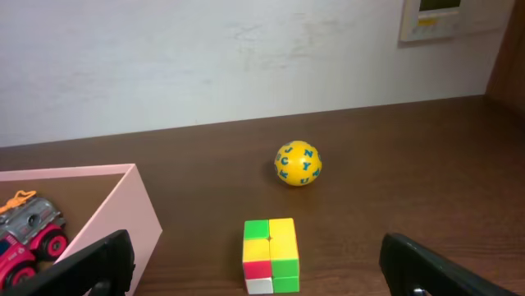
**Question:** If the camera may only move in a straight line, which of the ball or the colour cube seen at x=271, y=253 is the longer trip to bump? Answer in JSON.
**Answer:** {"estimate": "the ball"}

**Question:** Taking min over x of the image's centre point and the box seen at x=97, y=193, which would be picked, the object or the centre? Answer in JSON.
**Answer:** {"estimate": "the object"}

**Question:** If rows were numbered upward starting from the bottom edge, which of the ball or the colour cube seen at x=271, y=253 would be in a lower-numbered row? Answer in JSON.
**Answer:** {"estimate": "the colour cube"}

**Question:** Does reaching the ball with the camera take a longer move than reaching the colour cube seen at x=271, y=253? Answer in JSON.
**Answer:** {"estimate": "yes"}

